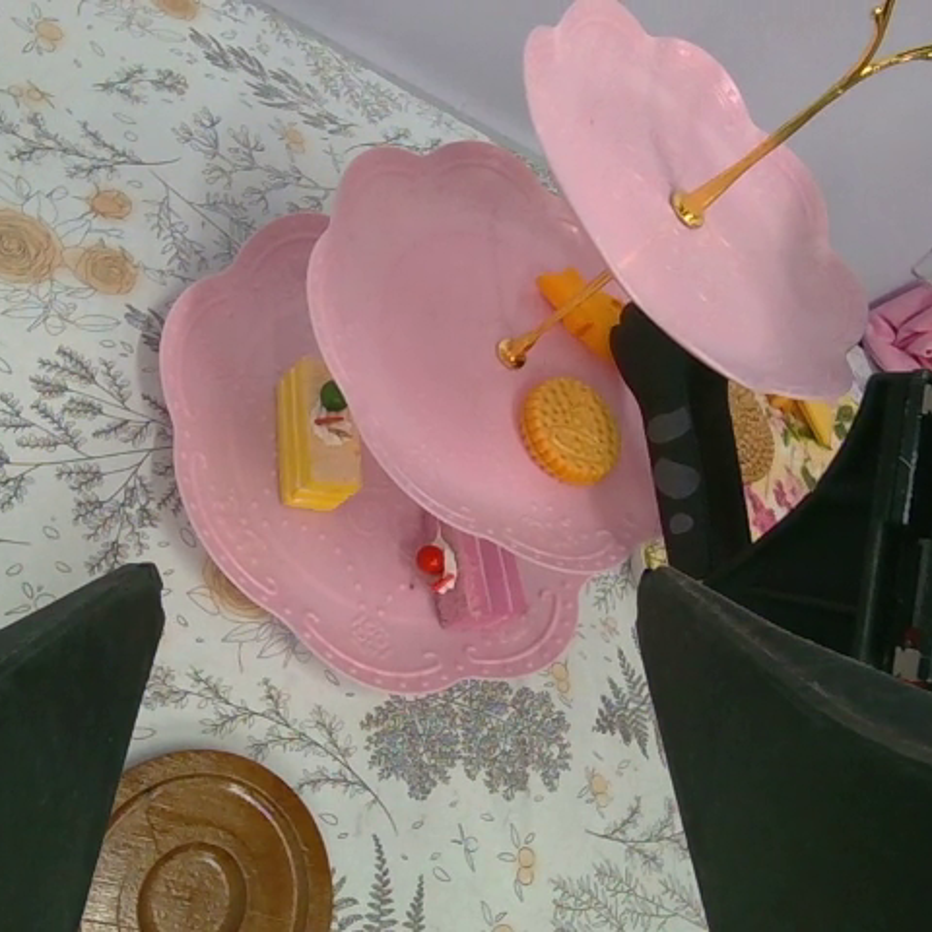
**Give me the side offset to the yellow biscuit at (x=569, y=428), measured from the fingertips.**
6.7 cm to the right

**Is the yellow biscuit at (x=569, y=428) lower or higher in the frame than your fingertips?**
Higher

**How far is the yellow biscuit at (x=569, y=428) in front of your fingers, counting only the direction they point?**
About 15.6 cm

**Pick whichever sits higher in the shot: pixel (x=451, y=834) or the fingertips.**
The fingertips

